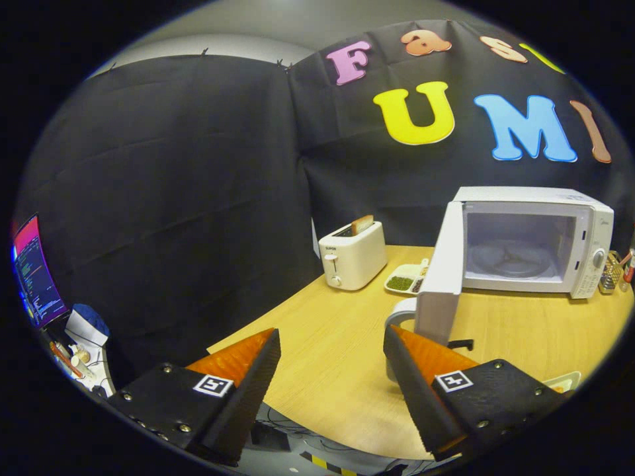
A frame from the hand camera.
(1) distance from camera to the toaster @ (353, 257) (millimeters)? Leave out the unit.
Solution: 530
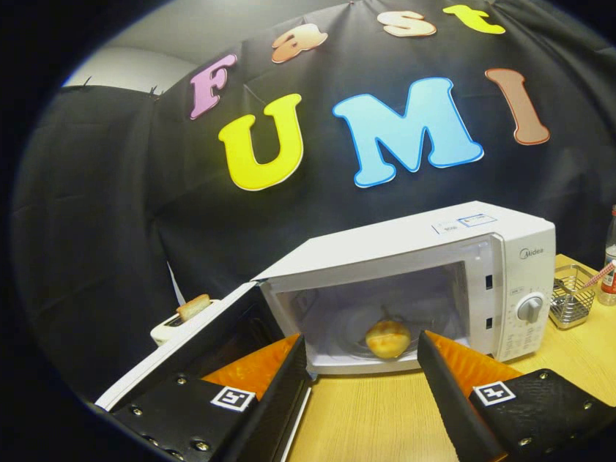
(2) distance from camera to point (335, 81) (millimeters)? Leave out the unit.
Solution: 577
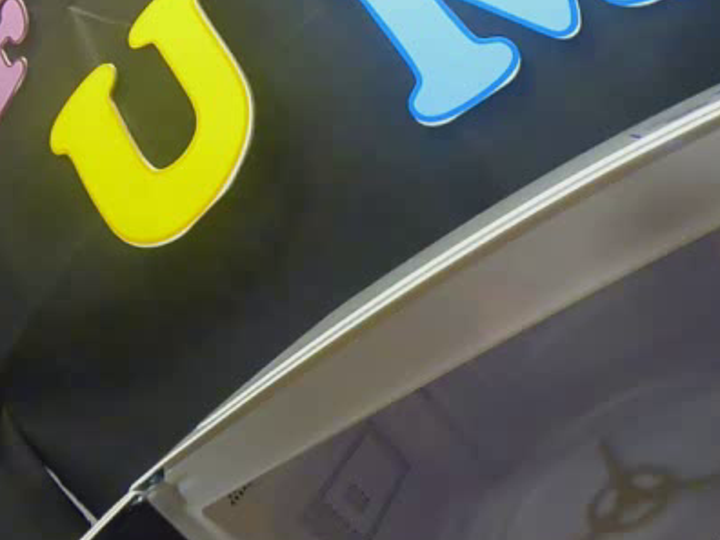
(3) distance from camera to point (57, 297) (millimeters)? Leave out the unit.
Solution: 747
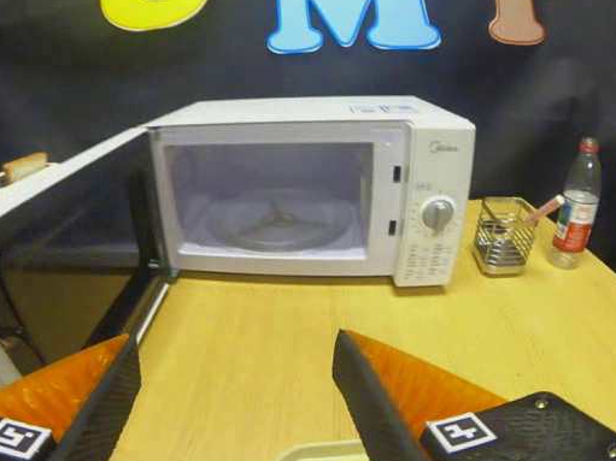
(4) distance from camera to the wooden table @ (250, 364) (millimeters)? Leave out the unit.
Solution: 378
